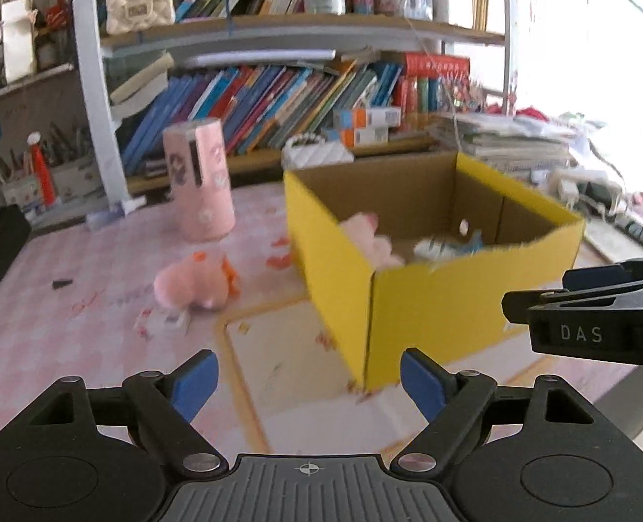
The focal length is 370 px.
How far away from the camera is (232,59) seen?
2.016 ft

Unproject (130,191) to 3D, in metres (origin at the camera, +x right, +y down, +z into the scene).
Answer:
(-0.367, -0.135, 0.633)

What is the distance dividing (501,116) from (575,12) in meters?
1.133

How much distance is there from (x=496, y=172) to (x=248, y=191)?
1.458 feet

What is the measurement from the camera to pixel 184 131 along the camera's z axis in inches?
16.73

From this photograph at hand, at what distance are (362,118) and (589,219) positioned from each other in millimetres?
504

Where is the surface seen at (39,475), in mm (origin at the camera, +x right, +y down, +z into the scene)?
(-52, 39, 44)

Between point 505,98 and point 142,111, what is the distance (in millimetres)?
873

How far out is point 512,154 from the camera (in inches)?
25.35

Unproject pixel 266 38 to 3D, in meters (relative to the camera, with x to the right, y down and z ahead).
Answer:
(-0.119, -0.495, 0.701)

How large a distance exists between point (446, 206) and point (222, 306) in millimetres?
325

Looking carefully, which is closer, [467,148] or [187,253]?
[187,253]

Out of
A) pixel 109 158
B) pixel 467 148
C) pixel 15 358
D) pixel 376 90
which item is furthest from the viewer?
pixel 376 90

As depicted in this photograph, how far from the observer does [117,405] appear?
81 millimetres

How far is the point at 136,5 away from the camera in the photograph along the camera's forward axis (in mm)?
455

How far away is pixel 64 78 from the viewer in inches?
26.21

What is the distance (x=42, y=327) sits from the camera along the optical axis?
0.348 meters

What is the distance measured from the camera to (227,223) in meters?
0.521

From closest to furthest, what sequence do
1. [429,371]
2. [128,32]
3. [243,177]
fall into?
[429,371]
[128,32]
[243,177]

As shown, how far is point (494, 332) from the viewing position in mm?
305

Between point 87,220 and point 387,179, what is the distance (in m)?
0.506

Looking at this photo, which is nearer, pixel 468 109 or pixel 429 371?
pixel 429 371
